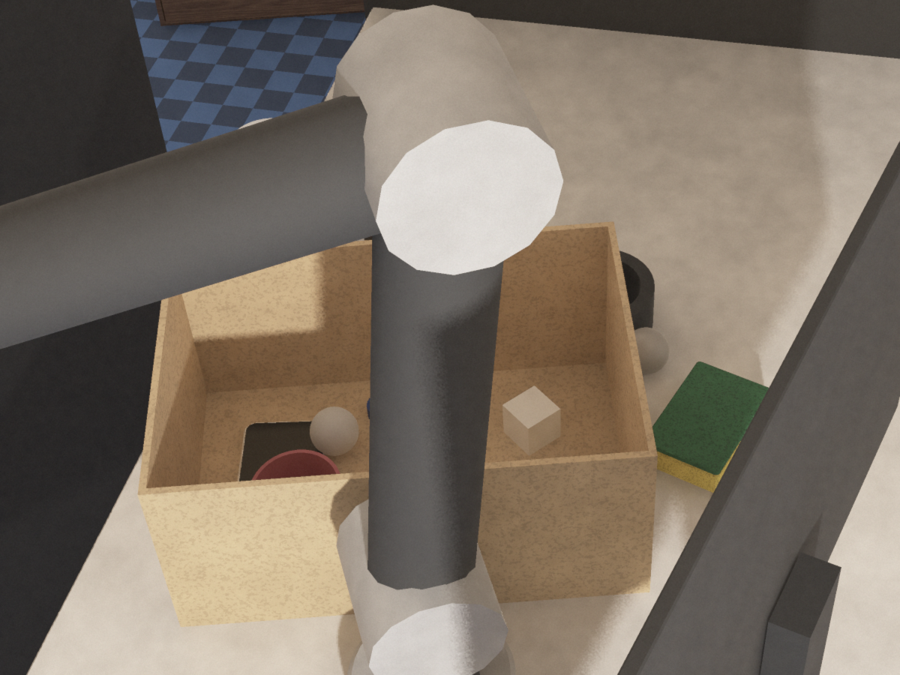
**Question:** Looking at this photo, would you say point 568,124 is nearer to the camera than the cube at 532,420?
**Answer:** no

**Question:** Of the ball at 652,349 and point 889,172, which sits deeper in the scene?
**Answer:** the ball at 652,349

**Question:** Along the viewing direction, how far away is point 406,656? Roughly is fine. Spell it out.
**Answer:** one hundred four centimetres

**Question:** Which is nearer to the camera, would you say: point 152,306 or point 685,537?
**Answer:** point 685,537

**Question:** How far from the camera would you say the sponge at 705,424 is? Roughly is fine. Spell it out.
**Answer:** one hundred thirty-two centimetres

**Question:** What is the depth value of point 250,320? Roughly is fine. Spell it out.
**Answer:** one hundred thirty-five centimetres

